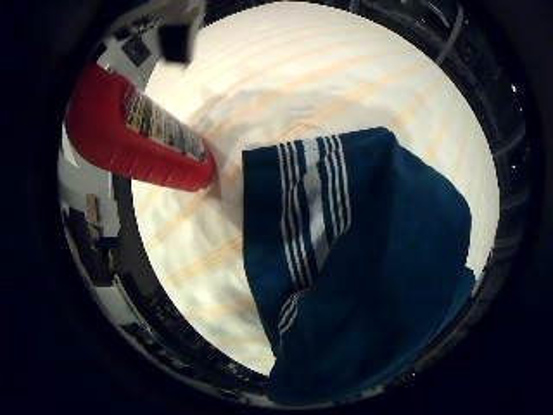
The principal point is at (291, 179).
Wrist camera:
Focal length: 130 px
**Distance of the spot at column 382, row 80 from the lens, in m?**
0.165 m

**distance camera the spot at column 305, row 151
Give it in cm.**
12.9 cm

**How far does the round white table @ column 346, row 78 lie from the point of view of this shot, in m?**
0.164 m

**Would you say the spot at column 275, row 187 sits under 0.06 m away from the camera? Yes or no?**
no

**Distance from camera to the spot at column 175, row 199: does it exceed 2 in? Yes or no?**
yes

